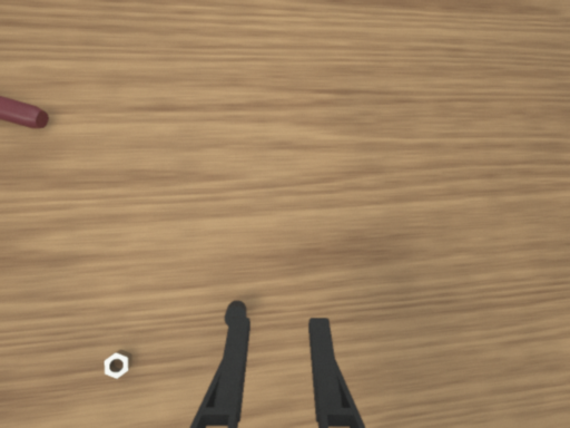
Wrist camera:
The camera's distance to the cap seen at (235,311) comes out to 8.5 inches.
Of the point at (485,200) and the nut seen at (112,368), the one farther from the camera is the point at (485,200).
Taking depth into account, the plug seen at (22,114) and the cap seen at (235,311) are 8.8 inches apart.
The camera is separated from the plug seen at (22,114) by 8.6 inches.
The distance from the camera to the point at (290,6) is 10.7 inches.
